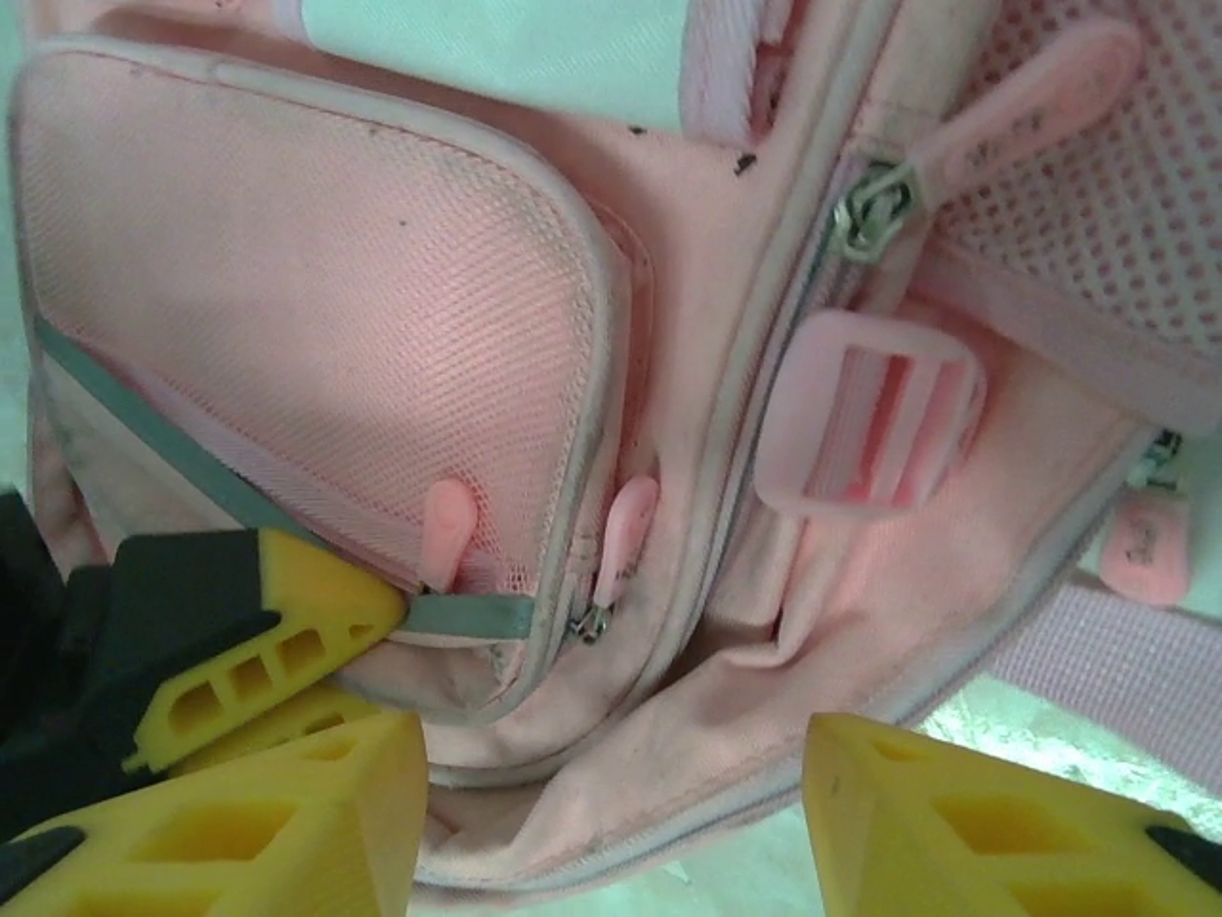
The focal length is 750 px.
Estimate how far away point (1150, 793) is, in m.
0.139
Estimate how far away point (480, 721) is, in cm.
18.0
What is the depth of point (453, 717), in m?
0.181
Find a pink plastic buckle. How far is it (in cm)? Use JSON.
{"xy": [875, 402], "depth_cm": 11.6}
